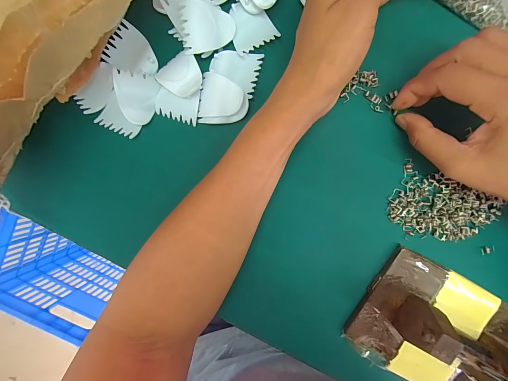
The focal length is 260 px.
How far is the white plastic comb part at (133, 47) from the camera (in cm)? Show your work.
Edge pixels: (109, 39), (158, 67)
Physical size ≈ 5.1 cm
Apparent size = sqrt((158 - 109)^2 + (67 - 39)^2) = 56 px
Distance = focal length * physical size / apparent size = 260 * 5.1 / 56 = 23.7 cm
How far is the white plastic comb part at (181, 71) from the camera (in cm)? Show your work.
Edge pixels: (160, 83), (193, 54)
Physical size ≈ 3.9 cm
Apparent size = sqrt((193 - 160)^2 + (83 - 54)^2) = 44 px
Distance = focal length * physical size / apparent size = 260 * 3.9 / 44 = 23.0 cm
